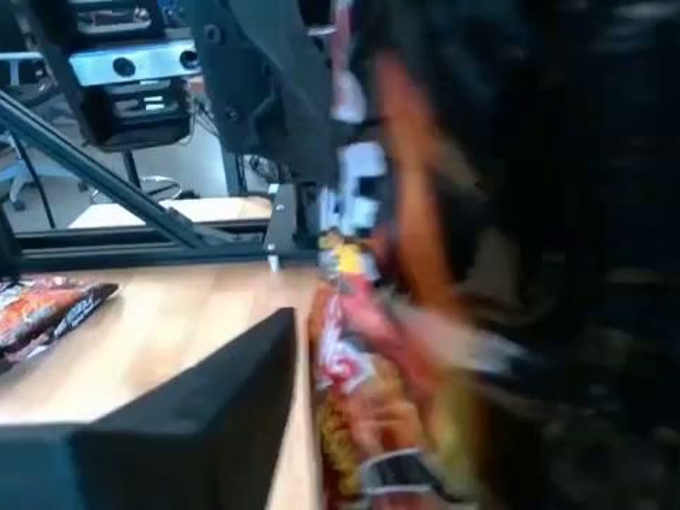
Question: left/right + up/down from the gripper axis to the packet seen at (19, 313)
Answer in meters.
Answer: In the gripper's own frame, pointing the fingers straight at the packet seen at (19, 313) calls for a shift of 0.297 m to the left and 0.125 m down.

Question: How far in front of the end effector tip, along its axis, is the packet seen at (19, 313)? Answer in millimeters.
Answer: Around 244 mm to go.

